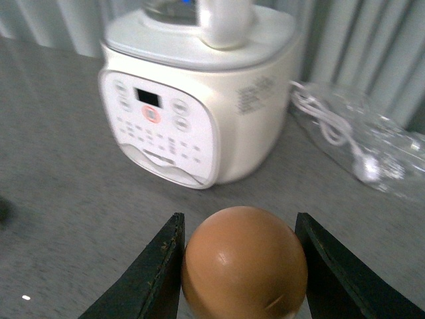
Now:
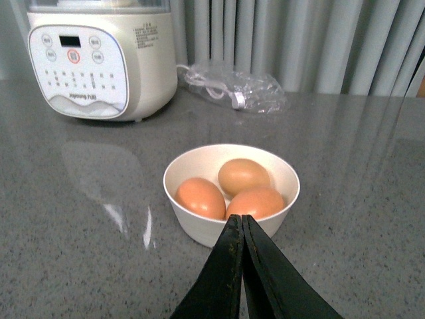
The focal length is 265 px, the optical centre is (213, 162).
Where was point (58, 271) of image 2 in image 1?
out of view
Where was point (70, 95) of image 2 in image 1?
[144, 150]
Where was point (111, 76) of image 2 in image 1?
[196, 148]
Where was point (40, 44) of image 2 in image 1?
[113, 90]
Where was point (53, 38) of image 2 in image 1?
[128, 89]
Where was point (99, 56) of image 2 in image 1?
[183, 124]
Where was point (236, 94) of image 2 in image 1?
[366, 158]
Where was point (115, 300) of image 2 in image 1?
out of view
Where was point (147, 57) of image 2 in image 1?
[250, 123]
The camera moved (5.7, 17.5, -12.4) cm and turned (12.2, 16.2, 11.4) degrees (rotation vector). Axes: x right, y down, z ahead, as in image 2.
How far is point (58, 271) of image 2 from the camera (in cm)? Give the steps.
In image 1: out of view, so can't triangulate
Depth ≈ 20.2 cm
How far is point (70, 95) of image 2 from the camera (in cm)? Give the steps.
In image 1: (144, 150)
Lens distortion: small
Without the rotation = (144, 150) rotated by (-12.2, -16.2, -11.4) degrees = (58, 233)
Parallax in y = 233 - 95 = 138 px
Pixels from centre = 233 - 162 = 71 px
Depth = (focal length · move down - pixels from centre · move ahead) / parallax = (265 · 17.5 - 71 · (-12.4)) / 138 = (4637.5 - (-880.4)) / 138 = 5517.9 / 138 = 40.0 cm
